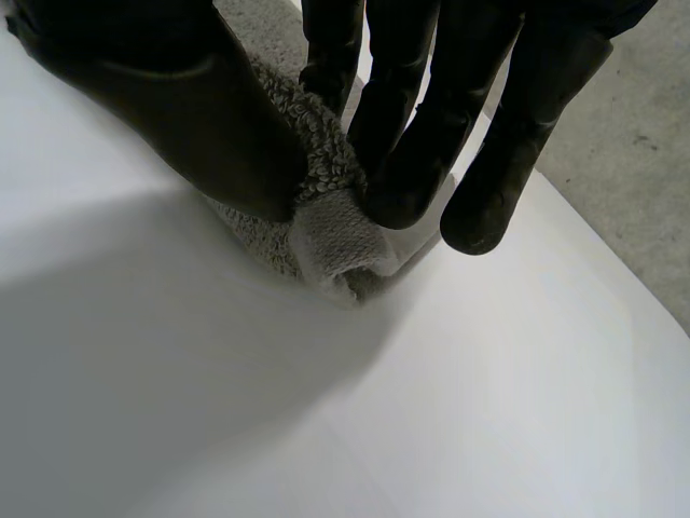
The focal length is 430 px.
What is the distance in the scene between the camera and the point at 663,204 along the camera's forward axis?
0.512 metres

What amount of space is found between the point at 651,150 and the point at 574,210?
10.7 centimetres

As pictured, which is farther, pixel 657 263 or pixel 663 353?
pixel 657 263

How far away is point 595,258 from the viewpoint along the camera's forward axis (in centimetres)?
46.4

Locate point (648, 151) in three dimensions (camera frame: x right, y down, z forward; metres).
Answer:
(0.369, -0.125, 0.505)

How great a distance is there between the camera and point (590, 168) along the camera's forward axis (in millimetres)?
542

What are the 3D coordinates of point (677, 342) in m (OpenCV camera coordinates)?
(0.370, 0.096, 0.463)

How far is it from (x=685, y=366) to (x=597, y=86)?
0.331 metres

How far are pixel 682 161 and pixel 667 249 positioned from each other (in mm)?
108

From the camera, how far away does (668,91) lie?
47.9 cm

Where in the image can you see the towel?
(325,231)

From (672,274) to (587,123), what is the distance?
0.218m

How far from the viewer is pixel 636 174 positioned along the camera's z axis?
0.518 meters

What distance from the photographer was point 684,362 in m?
0.428

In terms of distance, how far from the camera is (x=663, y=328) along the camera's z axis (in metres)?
0.464

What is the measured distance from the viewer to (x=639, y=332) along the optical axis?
38.5cm
